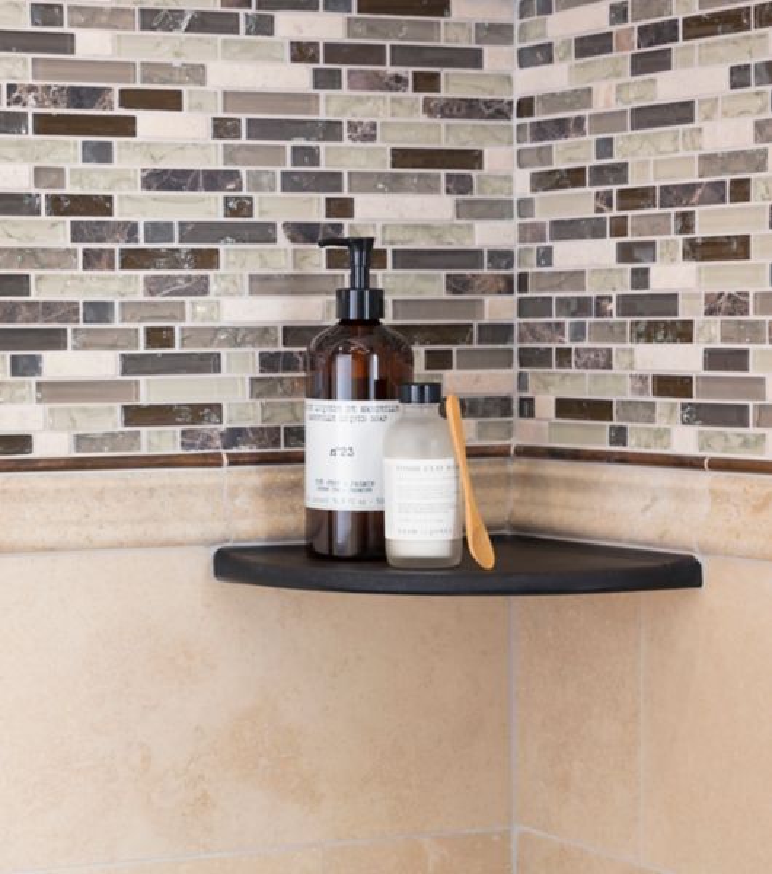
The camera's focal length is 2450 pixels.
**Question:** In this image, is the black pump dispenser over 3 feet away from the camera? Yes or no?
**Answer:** yes

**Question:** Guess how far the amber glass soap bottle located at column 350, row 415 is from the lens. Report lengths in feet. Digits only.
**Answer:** 5.3

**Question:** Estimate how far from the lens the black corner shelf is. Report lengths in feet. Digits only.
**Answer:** 5.2

